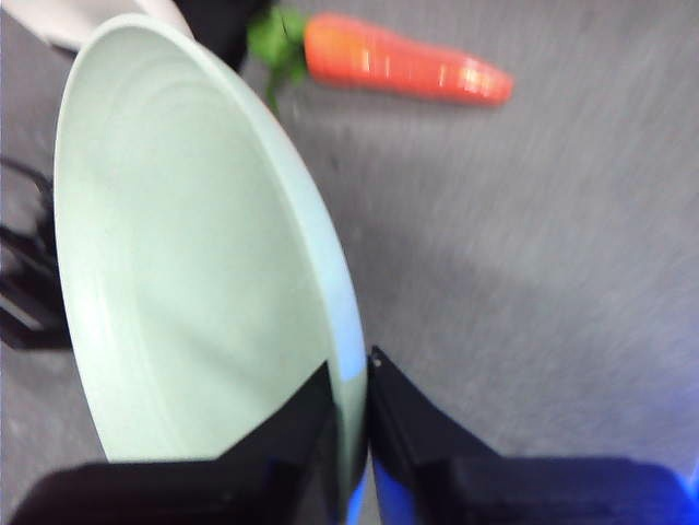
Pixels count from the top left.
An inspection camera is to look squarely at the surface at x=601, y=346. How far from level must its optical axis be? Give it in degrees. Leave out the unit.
90
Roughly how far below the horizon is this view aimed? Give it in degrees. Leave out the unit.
67
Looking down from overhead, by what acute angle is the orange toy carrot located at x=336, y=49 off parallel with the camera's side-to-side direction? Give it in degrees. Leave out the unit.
15
